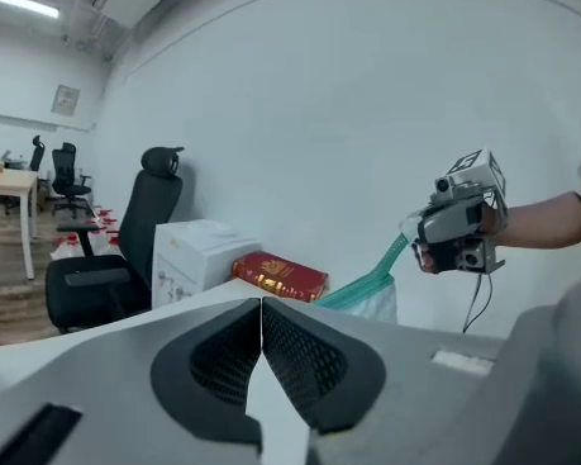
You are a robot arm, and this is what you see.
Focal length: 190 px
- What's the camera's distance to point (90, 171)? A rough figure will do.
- 228 cm.
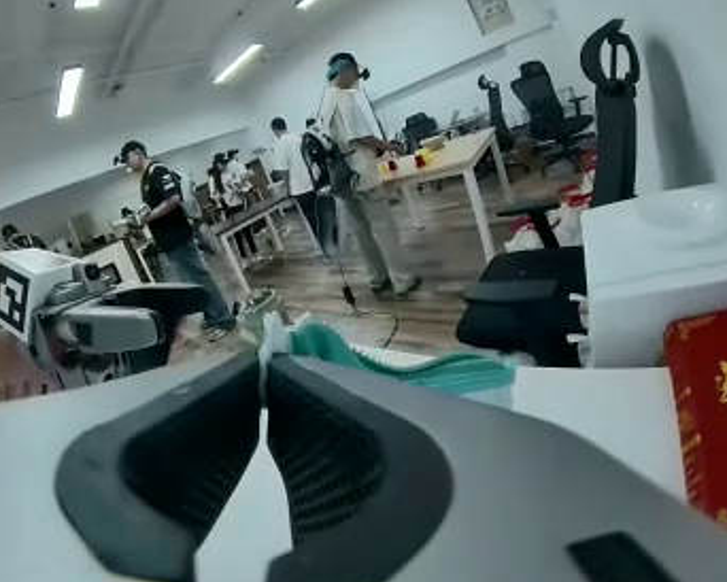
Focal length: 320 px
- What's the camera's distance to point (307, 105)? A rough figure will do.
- 514 cm.
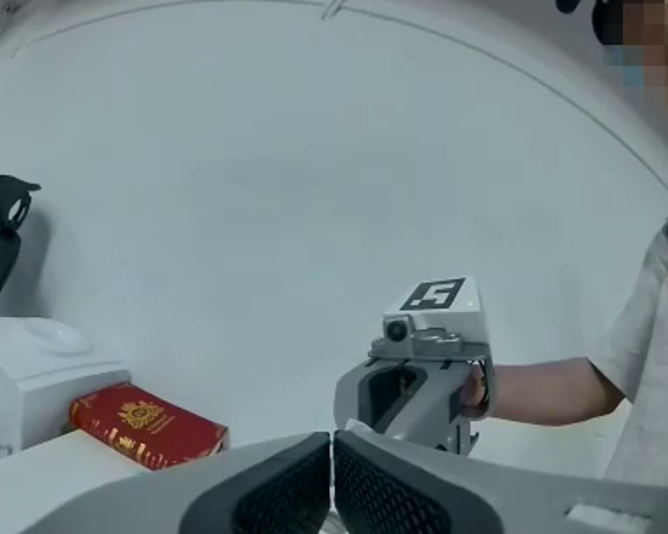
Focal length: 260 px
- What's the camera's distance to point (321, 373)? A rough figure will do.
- 52 cm.
